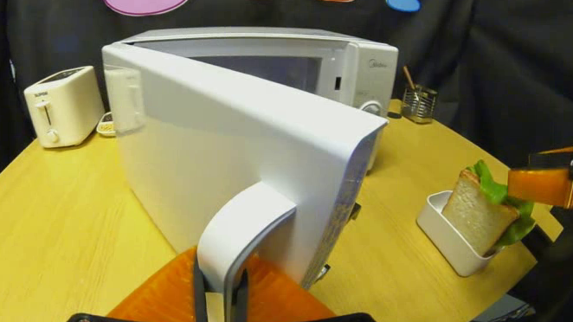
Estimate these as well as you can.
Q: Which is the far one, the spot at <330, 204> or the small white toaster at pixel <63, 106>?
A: The small white toaster at pixel <63, 106>
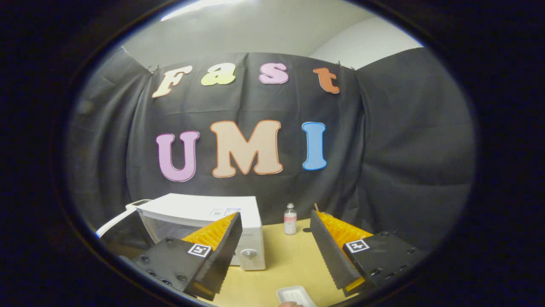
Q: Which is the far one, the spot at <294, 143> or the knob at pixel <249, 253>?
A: The spot at <294, 143>
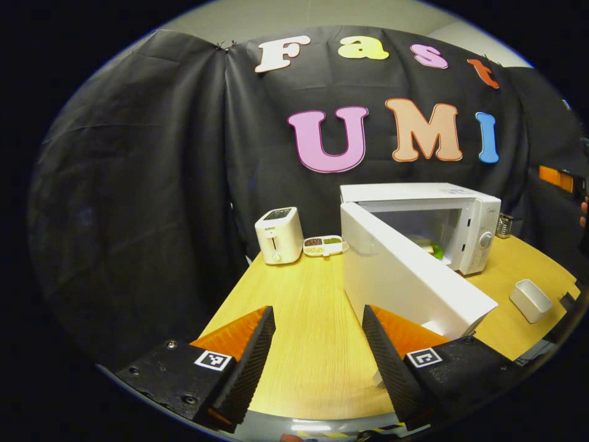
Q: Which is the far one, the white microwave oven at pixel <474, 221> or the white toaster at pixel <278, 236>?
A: The white toaster
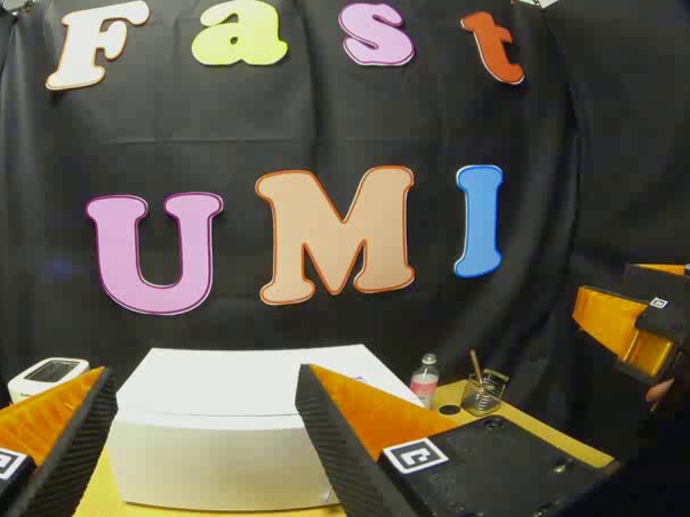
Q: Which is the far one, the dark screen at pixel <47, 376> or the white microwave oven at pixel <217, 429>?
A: The dark screen
